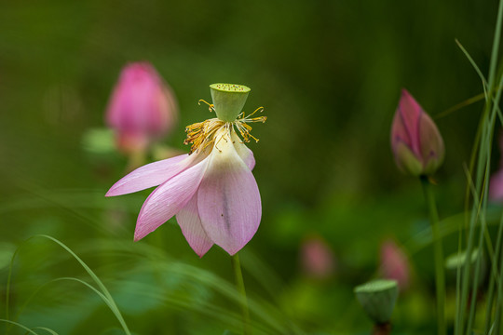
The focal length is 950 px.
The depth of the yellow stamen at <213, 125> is 744 mm.
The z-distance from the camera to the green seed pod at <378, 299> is 730 mm.
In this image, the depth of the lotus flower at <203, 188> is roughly 716 mm.
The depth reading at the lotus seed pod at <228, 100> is 720 mm.
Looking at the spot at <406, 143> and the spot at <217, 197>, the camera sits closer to the spot at <217, 197>.
